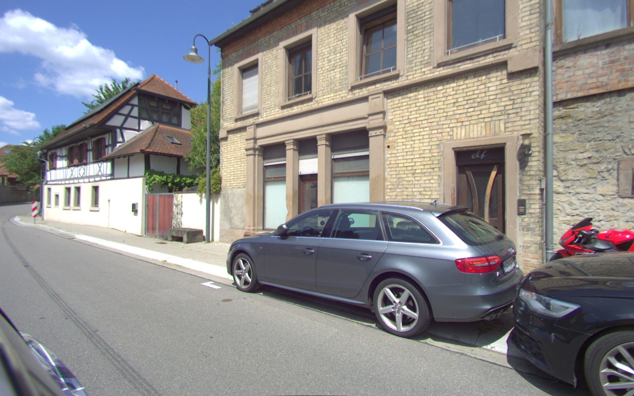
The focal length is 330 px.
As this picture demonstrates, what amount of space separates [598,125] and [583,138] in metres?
0.26

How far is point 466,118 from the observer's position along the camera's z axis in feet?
20.5

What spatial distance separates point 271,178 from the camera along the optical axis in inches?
411

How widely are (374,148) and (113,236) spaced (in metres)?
13.1

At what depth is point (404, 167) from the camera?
715 cm

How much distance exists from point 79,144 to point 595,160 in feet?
81.9

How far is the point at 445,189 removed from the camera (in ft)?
21.2

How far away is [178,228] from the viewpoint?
43.4ft

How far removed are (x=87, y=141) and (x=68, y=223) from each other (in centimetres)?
537

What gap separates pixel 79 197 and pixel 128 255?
1463 cm

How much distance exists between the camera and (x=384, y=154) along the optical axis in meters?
7.38

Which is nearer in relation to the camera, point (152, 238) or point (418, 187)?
point (418, 187)

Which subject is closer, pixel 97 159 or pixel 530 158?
pixel 530 158

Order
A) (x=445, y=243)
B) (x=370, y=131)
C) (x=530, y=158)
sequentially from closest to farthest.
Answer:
(x=445, y=243), (x=530, y=158), (x=370, y=131)

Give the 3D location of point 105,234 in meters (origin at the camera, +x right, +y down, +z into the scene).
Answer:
(-9.85, 1.73, 15.69)

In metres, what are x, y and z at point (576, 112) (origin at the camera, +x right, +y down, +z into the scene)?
(4.45, -1.39, 5.55)

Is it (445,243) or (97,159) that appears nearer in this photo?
(445,243)

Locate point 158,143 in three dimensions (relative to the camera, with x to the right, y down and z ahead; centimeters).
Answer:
(-787, -266, 1693)

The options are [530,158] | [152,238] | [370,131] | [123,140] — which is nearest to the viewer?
[530,158]

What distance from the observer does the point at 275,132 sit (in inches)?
392

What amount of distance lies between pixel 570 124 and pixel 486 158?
136 centimetres

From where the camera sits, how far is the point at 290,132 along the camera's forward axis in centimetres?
947

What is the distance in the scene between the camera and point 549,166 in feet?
18.8
